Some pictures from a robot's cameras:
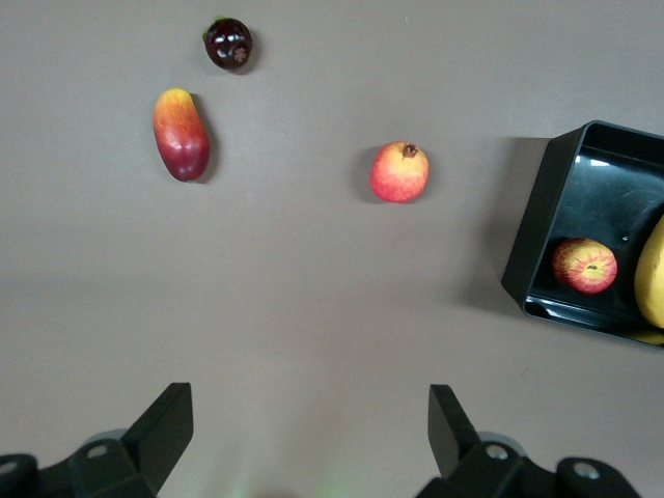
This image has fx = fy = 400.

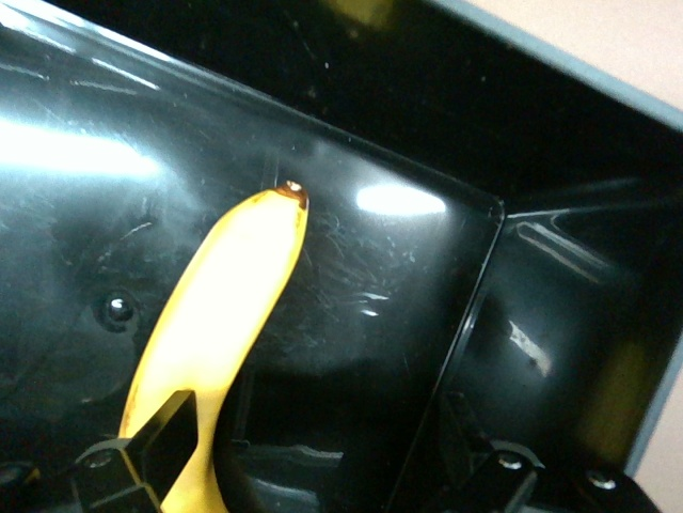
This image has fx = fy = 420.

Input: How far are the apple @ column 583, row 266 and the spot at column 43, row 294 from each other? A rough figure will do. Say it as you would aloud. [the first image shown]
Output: seven hundred eighty-eight millimetres
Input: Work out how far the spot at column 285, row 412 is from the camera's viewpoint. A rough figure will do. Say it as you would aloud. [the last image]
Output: one hundred ninety-two millimetres
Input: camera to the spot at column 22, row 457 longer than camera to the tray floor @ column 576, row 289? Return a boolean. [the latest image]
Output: true
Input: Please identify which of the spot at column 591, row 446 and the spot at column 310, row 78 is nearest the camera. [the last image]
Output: the spot at column 591, row 446
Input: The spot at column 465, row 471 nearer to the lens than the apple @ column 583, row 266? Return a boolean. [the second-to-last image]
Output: true
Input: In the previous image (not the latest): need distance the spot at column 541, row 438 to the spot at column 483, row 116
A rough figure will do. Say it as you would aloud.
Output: five hundred six millimetres
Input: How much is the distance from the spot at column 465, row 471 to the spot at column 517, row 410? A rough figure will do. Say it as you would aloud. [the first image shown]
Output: six hundred twenty-three millimetres
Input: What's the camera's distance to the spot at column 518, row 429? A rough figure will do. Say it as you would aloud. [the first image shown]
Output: six hundred thirty-four millimetres
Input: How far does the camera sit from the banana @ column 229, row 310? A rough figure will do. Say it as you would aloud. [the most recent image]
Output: one hundred forty-nine millimetres
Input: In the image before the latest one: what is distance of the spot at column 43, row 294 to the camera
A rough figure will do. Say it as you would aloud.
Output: six hundred twenty-five millimetres
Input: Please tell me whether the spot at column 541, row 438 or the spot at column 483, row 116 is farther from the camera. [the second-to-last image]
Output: the spot at column 541, row 438
